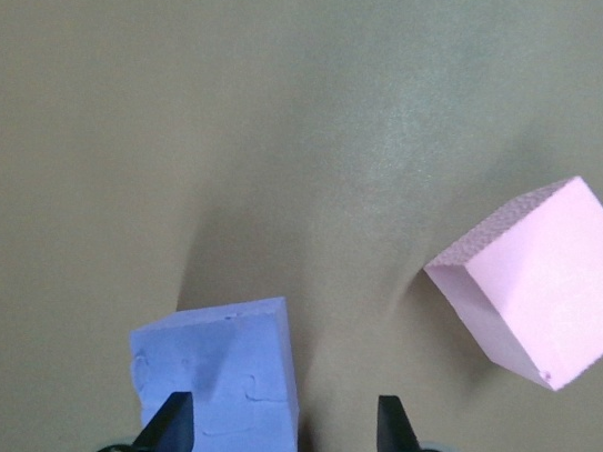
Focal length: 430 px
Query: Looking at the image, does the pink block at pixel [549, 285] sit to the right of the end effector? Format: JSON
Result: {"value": true}
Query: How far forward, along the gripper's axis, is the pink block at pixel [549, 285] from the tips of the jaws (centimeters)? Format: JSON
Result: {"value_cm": 1.1}
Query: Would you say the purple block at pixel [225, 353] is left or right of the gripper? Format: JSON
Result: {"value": "left"}
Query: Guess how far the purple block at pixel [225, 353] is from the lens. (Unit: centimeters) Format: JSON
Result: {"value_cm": 16.9}
